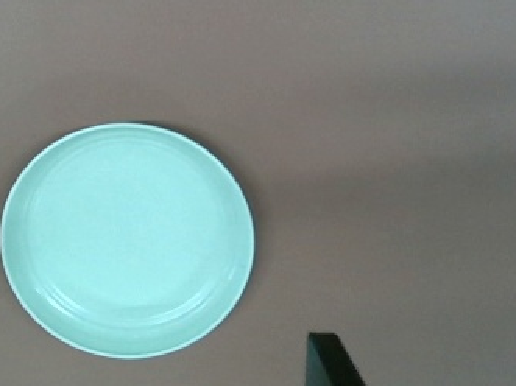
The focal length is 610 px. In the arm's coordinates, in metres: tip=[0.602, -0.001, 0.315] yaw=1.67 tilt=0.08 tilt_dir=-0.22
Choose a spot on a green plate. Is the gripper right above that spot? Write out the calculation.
Green plate: at (125, 238)
Where the gripper would land: (166, 131)
Offset right in the picture: about -0.035 m
Offset up in the picture: about -0.092 m
Picture right, in the arm's axes = (cos(yaw), sin(yaw)) = (cos(1.67), sin(1.67)) = (-0.099, 0.995)
Picture up, in the arm's axes = (-sin(yaw), cos(yaw)) = (-0.995, -0.099)
Move = offset right * picture right + offset up * picture up = -0.035 * (-0.099, 0.995) + (-0.092) * (-0.995, -0.099) = (0.095, -0.026) m
Goal = tip + move = (0.602, -0.001) + (0.095, -0.026) = (0.697, -0.027) m
Distance to move = sqrt(0.095^2 + (-0.026)^2) = 0.098 m
Lined up (within 0.02 m)? 0.098 >= 0.02, so no
